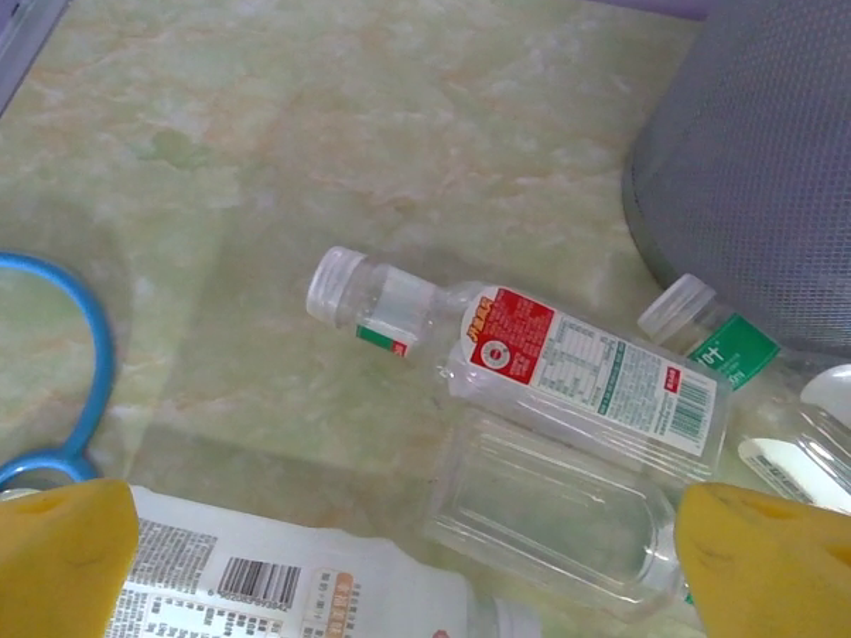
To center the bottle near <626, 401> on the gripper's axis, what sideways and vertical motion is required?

Right by 0.098 m and down by 0.087 m.

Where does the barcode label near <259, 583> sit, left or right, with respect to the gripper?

Left.

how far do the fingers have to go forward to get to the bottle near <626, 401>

0.127 m.

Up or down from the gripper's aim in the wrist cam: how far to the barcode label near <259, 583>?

Down by 0.119 m.

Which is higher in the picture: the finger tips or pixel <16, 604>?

The finger tips.

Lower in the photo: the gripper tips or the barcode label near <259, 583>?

The barcode label near <259, 583>.

